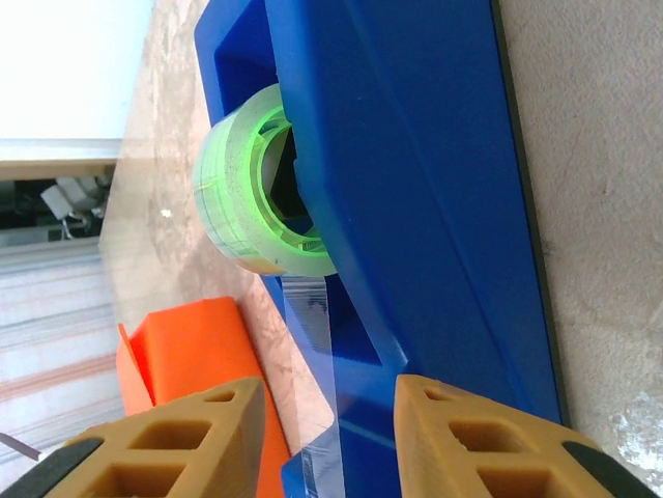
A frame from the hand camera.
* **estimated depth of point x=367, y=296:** 8.6 centimetres
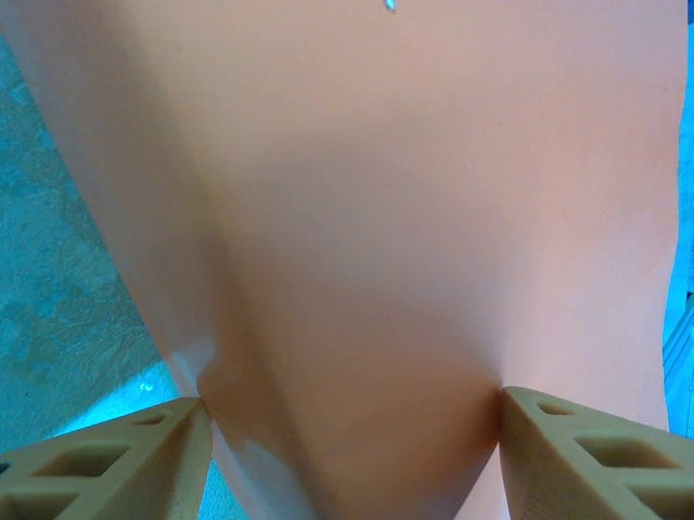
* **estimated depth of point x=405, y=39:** 8.6 centimetres
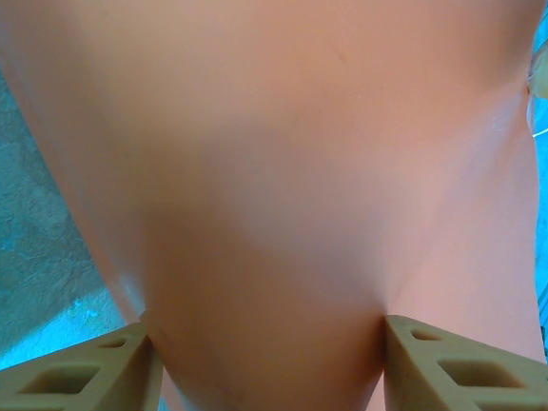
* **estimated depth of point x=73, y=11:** 7.6 centimetres
